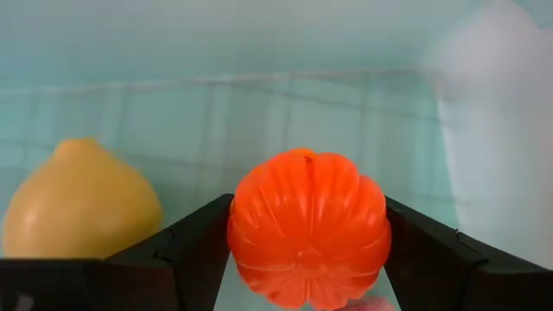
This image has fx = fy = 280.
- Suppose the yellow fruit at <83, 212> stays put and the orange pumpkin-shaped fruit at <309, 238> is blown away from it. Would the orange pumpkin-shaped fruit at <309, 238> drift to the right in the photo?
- yes
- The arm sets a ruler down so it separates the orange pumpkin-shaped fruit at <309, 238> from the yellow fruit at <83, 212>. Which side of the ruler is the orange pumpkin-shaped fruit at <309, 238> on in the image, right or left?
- right
